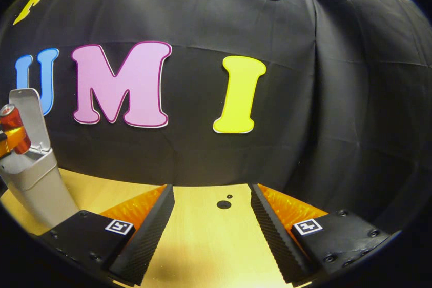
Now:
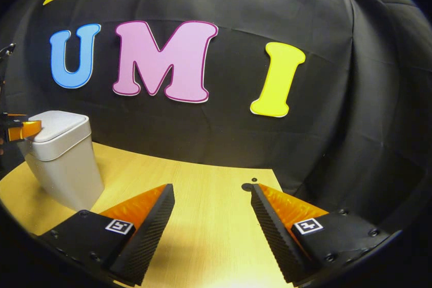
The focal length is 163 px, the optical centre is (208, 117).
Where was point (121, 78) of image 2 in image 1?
[80, 106]
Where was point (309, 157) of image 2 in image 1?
[283, 167]
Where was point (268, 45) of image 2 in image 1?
[225, 60]
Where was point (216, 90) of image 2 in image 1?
[175, 113]
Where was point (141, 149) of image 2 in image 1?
[111, 176]
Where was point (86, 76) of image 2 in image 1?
[49, 105]
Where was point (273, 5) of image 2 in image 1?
[230, 17]
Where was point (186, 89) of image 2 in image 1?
[145, 114]
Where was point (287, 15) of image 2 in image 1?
[245, 26]
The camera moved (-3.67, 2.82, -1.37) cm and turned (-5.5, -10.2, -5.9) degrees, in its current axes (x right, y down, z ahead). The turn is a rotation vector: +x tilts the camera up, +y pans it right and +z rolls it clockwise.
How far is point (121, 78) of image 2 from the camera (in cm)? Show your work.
In image 1: (80, 106)
Lens distortion: too large to triangulate
Estimated depth ~ 50.4 cm
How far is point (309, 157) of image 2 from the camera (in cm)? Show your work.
In image 1: (283, 167)
Lens distortion: too large to triangulate
Estimated depth ~ 66.9 cm
